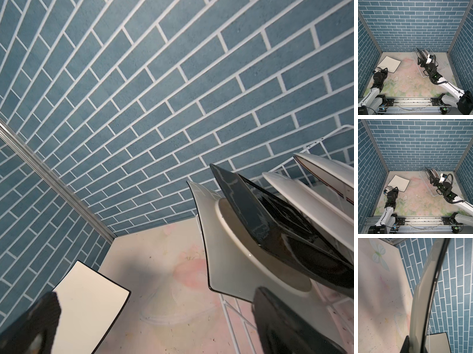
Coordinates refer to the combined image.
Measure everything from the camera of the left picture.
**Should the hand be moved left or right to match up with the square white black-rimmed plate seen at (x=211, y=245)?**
Right, I think.

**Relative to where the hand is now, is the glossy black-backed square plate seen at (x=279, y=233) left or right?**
My answer: right.

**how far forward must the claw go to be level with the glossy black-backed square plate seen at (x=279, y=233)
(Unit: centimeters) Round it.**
Still 12 cm.

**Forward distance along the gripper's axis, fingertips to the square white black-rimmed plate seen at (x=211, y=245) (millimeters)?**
118 mm ahead.

